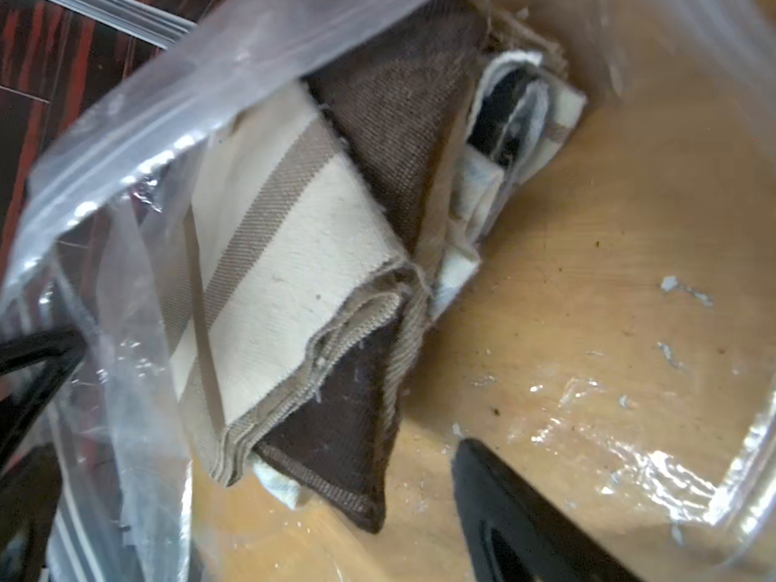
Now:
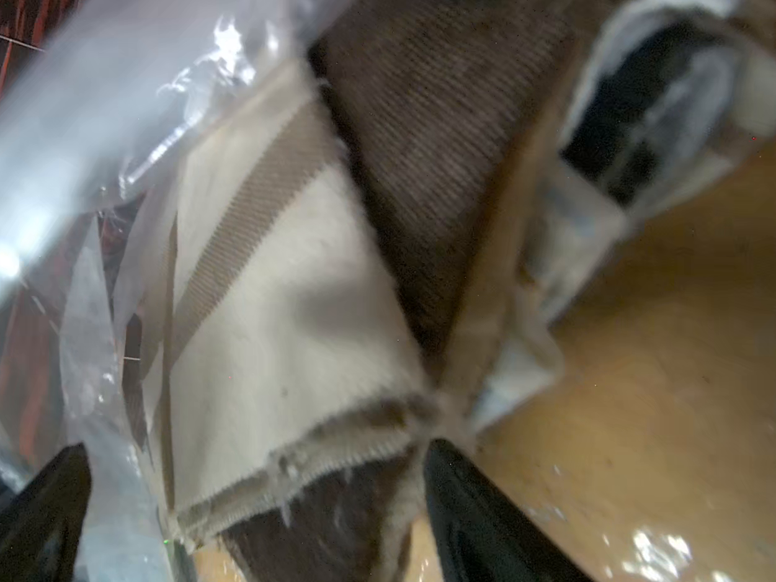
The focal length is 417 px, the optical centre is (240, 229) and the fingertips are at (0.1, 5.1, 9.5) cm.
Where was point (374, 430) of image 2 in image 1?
[380, 295]
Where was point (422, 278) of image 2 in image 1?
[398, 211]
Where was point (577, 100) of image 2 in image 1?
[473, 110]
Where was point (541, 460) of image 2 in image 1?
[478, 348]
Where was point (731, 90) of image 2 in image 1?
[549, 103]
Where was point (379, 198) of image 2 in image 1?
[369, 171]
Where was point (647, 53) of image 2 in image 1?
[504, 85]
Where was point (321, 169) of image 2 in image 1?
[331, 156]
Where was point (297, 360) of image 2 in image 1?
[325, 272]
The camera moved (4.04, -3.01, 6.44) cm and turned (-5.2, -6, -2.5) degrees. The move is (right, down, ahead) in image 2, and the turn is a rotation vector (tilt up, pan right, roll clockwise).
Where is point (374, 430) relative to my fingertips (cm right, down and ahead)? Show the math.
Match in image 1: (380, 295)
Lens distortion: small
Without the rotation = (380, 295) rotated by (5.2, 6, 2.5) degrees = (426, 266)
Disparity in y = 266 - 430 = -164 px
Pixels from centre = 266 - 229 = 37 px
Depth = (focal length · move down - pixels from centre · move ahead) / disparity = (417 · (-3.01) - 37 · 6.44) / (-164) = (-1255.17 - 238.28) / (-164) = -1493.45 / (-164) = 9.1 cm
Right of the camera ≈ 3.0 cm
Down from the camera ≈ 4.1 cm
Offset = (right, down, depth) - fingertips = (3.0, 4.1, 9.1) - (0.1, 5.1, 9.5) = (2.9, -1.0, -0.4) cm
Between the fingers? maybe
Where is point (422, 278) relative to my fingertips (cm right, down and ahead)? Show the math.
Match in image 1: (398, 211)
Lens distortion: small
Without the rotation = (398, 211) rotated by (5.2, 6, 2.5) degrees = (453, 179)
Disparity in y = 179 - 278 = -99 px
Pixels from centre = 179 - 229 = -50 px
Depth = (focal length · move down - pixels from centre · move ahead) / disparity = (417 · (-3.01) - (-50) · 6.44) / (-99) = (-1255.17 - (-322)) / (-99) = -933.17 / (-99) = 9.4 cm
Right of the camera = (x - centre x) · depth / focal length = (422 - 240) · 9.4 / 417 = 4.1 cm
Down from the camera = (y - centre y) · depth / focal length = (278 - 229) · 9.4 / 417 = 1.1 cm
Offset = (right, down, depth) - fingertips = (4.1, 1.1, 9.4) - (0.1, 5.1, 9.5) = (4.0, -4.0, -0.1) cm
Between the fingers? no
